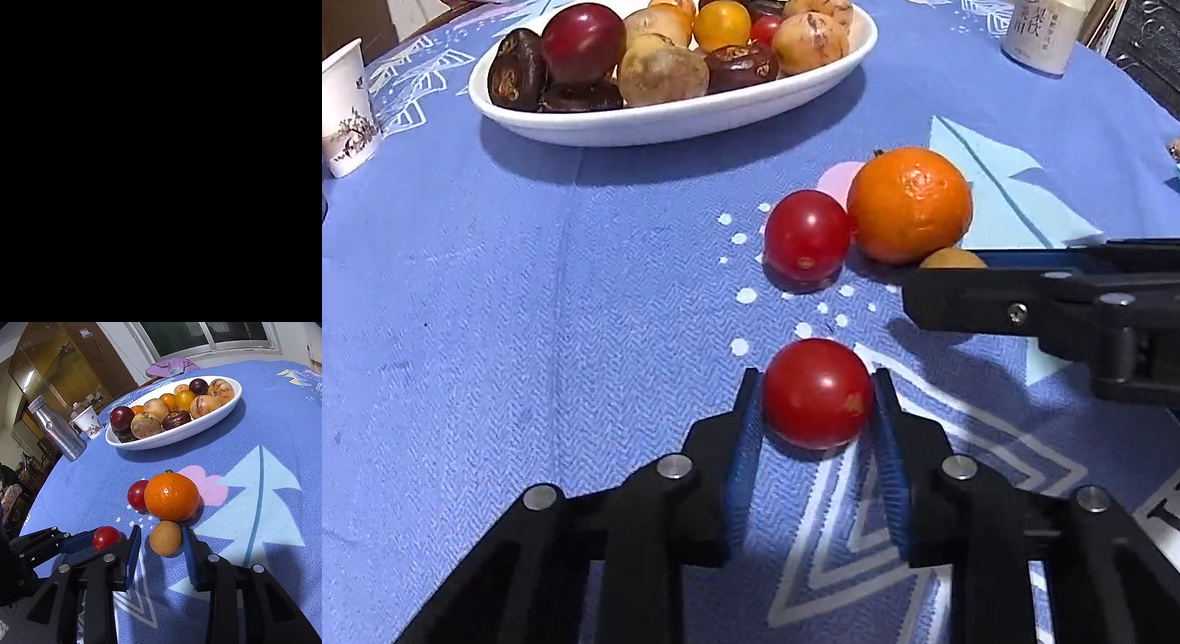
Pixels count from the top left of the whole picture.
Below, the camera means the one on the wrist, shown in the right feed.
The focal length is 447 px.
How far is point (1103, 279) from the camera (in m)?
0.083
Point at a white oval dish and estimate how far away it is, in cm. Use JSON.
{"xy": [678, 126], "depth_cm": 16.9}
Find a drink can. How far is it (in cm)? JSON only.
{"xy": [1044, 24], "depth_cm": 30.1}
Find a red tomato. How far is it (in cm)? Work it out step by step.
Pixel: (805, 235)
Opposite edges: (764, 236), (851, 241)
Apparent size = √((851 - 764)² + (241 - 236)²) = 87 px
True size ≈ 2.9 cm
Distance = focal length × true size / apparent size = 447 × 2.9 / 87 = 14.9 cm
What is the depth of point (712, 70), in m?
0.201
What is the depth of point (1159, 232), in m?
0.203
